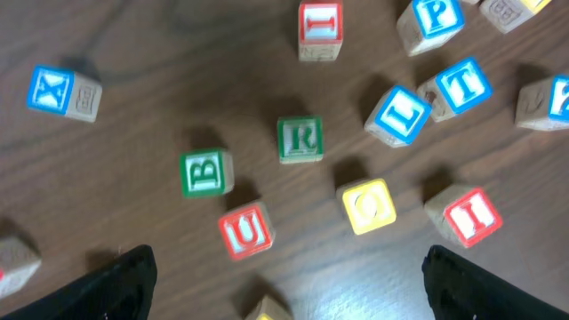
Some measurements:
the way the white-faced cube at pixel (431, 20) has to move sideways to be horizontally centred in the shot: left.
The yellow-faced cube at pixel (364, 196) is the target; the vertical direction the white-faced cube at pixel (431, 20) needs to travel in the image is down.
